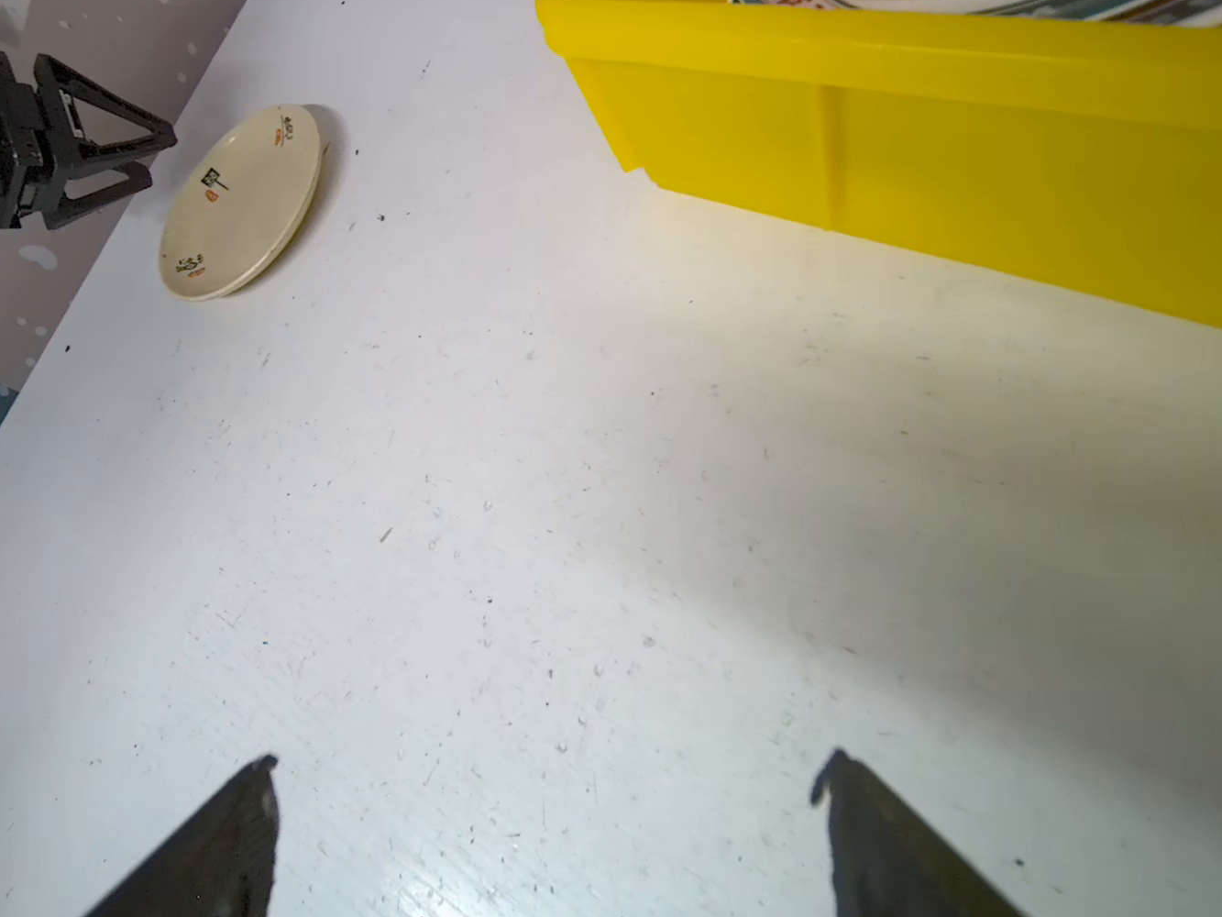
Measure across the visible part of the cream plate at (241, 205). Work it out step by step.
Actual size ≈ 15.1 cm
Edges: (183, 298), (302, 107)
Size in pixels = sqrt((302 - 183)^2 + (298 - 107)^2) = 225 px
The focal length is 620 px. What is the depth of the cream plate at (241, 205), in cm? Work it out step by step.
Distance = focal length * actual size / size in pixels = 620 * 15.1 / 225 = 41.6 cm
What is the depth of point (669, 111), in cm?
23.4
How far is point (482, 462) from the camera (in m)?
0.287
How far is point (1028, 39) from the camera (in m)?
0.139
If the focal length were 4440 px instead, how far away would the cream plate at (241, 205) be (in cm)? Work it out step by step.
Distance = focal length * actual size / size in pixels = 4440 * 15.1 / 225 = 298.0 cm
